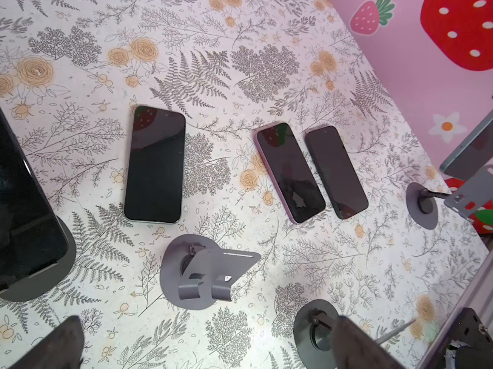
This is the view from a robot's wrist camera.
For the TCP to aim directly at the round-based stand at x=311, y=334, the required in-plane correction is 132 millimeters right and 230 millimeters down.
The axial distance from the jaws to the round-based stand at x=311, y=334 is 149 millimeters.
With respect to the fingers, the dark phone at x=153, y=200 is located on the left.
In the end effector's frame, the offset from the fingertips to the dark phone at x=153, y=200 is 70 millimeters left, 70 millimeters down and 202 millimeters forward.
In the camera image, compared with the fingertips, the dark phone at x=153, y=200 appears higher.
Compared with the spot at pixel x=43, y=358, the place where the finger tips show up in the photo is higher.
